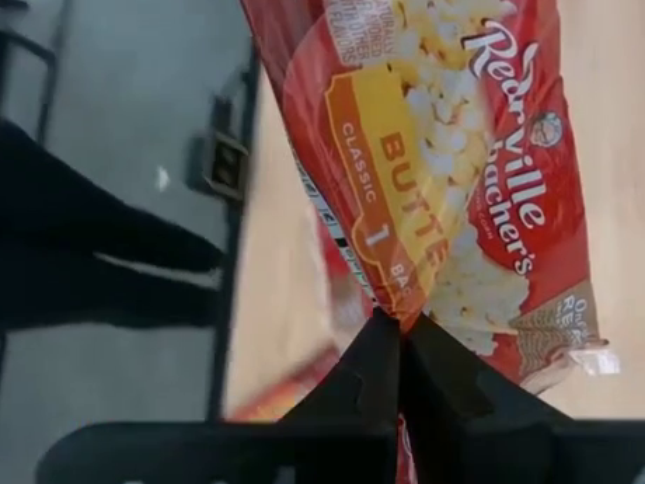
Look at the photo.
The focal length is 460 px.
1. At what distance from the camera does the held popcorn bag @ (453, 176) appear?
9.4 cm
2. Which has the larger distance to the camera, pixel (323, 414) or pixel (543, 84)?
pixel (543, 84)
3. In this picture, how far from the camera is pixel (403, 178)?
9.1 cm
